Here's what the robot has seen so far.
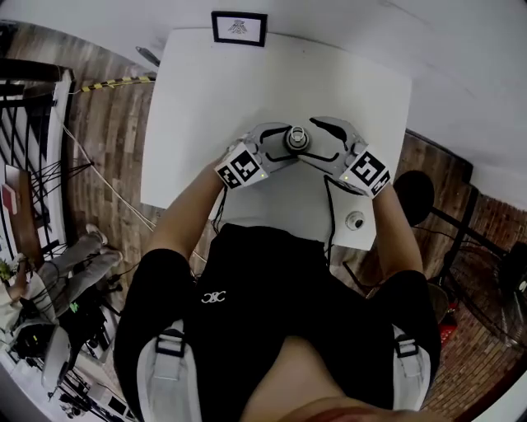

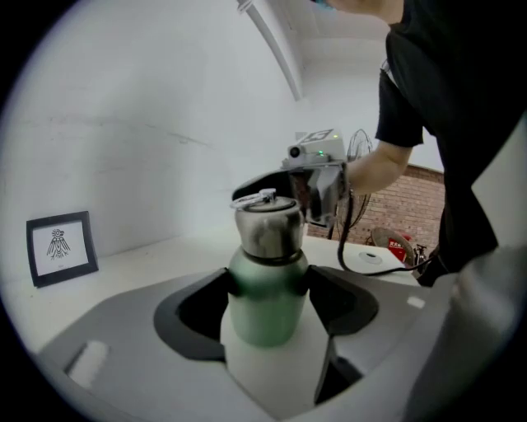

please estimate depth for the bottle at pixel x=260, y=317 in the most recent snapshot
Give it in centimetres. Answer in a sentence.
It's roughly 9.4 centimeters from the lens.
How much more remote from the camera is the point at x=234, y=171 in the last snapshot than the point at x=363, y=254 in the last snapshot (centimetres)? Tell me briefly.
21.5 centimeters behind.
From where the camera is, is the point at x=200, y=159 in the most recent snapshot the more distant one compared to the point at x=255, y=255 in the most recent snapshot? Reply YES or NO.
YES.
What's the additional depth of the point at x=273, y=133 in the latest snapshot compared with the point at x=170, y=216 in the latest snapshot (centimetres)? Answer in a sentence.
It's 49.0 centimeters deeper.
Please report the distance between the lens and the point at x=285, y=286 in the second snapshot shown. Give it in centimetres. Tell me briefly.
Maybe 9.2 centimeters.
